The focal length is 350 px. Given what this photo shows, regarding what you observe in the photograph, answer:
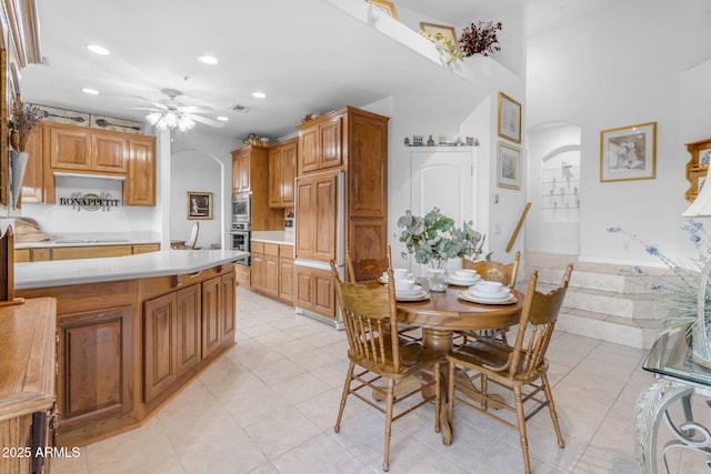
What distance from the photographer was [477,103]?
159 inches

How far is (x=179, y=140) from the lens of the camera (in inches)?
228

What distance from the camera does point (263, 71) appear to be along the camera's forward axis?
3512 mm

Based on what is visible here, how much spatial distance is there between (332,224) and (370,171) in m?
0.77

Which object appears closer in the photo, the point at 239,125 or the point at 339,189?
the point at 339,189

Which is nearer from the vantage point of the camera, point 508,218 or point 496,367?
point 496,367

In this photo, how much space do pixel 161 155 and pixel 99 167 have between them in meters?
0.82

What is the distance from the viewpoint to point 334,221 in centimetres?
391

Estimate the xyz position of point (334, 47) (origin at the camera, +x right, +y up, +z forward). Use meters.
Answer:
(-0.18, 1.62, 2.96)

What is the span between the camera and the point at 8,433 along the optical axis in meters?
0.72

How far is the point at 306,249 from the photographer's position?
4.34m

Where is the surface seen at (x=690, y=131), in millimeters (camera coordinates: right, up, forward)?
(4261, 1342, 4418)

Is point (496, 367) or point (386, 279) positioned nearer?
point (496, 367)

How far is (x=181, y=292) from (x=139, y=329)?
42cm

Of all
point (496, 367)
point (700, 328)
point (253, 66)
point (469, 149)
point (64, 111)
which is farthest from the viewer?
point (64, 111)

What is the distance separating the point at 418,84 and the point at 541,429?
3292 mm

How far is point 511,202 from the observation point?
175 inches

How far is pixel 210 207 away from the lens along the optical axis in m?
7.62

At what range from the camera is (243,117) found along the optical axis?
5094mm

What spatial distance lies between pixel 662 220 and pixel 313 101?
16.2 ft

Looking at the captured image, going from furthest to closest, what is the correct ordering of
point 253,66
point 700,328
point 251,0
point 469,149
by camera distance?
point 469,149, point 253,66, point 251,0, point 700,328

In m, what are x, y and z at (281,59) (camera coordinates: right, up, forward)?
(-0.69, 1.66, 3.24)

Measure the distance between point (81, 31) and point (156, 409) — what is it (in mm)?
2910
